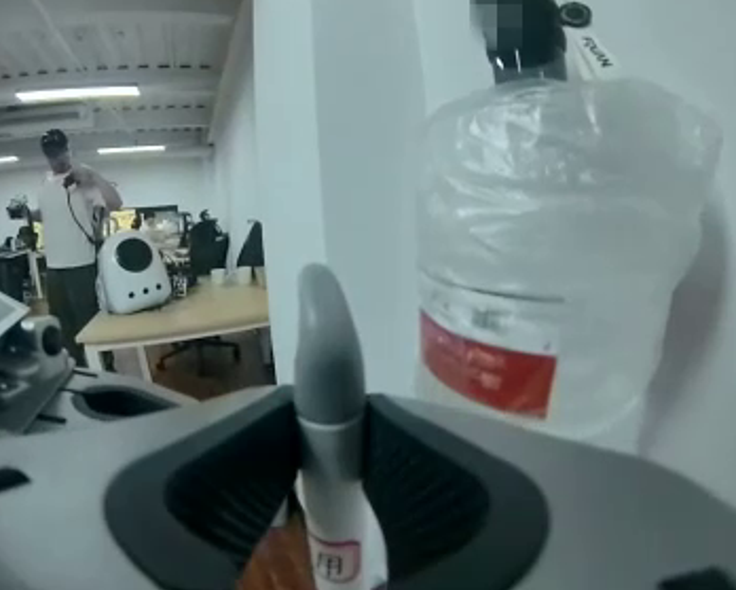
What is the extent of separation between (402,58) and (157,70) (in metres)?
4.200

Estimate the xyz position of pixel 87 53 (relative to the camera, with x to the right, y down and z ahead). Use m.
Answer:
(-3.039, -2.446, 2.023)

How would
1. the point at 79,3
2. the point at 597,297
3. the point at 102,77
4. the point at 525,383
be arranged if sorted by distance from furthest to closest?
the point at 102,77, the point at 79,3, the point at 525,383, the point at 597,297

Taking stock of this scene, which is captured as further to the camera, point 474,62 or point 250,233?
point 250,233

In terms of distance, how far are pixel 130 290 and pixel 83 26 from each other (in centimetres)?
279.7

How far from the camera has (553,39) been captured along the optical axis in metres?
0.224

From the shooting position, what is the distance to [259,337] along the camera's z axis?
2693 millimetres

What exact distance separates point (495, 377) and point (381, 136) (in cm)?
48.2

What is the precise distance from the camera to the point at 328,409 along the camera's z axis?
0.098 metres

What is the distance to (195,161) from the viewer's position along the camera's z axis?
4.132 metres

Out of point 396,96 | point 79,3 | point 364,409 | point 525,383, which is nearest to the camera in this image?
point 364,409

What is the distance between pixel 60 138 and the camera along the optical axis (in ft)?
4.272

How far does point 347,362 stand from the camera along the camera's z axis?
0.097 metres

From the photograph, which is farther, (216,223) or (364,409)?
(216,223)

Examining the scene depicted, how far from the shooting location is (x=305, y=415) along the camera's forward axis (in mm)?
100

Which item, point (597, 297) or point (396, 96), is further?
point (396, 96)

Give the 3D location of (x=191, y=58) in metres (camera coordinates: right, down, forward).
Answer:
(-2.121, -2.769, 2.784)

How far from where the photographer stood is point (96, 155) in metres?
3.406

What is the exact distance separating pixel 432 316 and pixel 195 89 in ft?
14.713

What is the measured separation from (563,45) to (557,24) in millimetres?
22

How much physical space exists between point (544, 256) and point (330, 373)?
0.180 m

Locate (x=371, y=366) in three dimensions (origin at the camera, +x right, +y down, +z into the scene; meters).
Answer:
(0.007, 0.145, 0.656)

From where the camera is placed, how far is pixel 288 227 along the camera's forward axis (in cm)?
72.1
